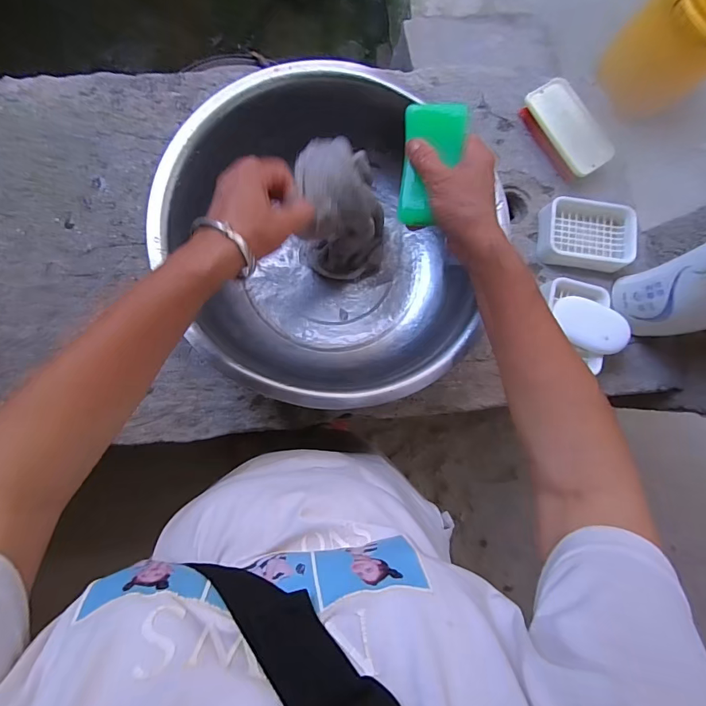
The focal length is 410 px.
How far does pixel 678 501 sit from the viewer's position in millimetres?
1350

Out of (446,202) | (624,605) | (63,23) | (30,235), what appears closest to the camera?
(624,605)

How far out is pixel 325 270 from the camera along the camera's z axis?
19.86 inches

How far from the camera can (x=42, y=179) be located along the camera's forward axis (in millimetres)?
508

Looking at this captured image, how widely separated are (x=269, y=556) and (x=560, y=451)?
22.0cm

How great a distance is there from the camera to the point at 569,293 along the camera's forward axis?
527mm

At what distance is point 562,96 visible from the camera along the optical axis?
0.541 m

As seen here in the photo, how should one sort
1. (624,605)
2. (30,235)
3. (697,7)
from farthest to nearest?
1. (697,7)
2. (30,235)
3. (624,605)

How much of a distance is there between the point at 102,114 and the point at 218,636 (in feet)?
2.024

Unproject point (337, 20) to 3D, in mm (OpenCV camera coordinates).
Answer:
(-56, -1221, 1500)

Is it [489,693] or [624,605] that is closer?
[489,693]

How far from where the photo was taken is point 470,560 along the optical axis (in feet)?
3.791

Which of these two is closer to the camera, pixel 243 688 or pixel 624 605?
pixel 243 688

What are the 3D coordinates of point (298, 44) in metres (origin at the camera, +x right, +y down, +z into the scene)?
(-0.199, -1.130, 1.493)

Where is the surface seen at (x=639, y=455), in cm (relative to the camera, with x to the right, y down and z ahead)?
(100.8, 36.0, 143.3)

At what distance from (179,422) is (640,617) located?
458 mm

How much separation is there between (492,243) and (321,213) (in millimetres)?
161

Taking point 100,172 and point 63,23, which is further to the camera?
point 63,23

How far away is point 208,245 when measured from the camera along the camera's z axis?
11.26 inches

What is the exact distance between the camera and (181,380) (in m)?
0.496

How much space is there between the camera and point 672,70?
1.071m

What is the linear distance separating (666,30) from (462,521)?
1.415m

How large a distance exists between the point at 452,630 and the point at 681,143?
175.2 centimetres
